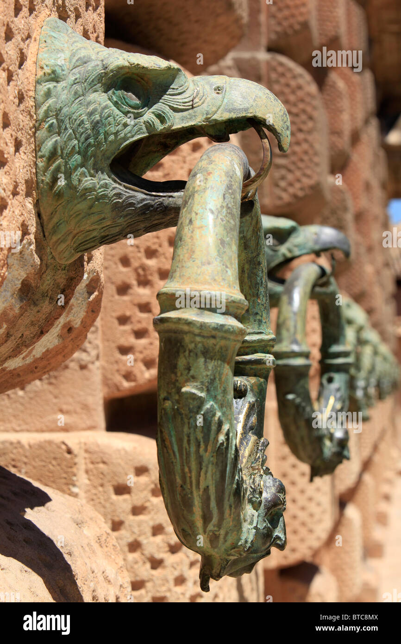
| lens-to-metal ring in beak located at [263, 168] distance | 850 millimeters |
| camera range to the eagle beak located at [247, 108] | 835 millimeters |
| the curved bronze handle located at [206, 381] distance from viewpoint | 751 millimeters |
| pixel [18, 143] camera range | 802 millimeters |
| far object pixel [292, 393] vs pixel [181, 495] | pixel [292, 393] |
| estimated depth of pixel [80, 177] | 832 millimeters |
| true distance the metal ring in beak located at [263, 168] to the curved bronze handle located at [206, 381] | 184 millimeters |
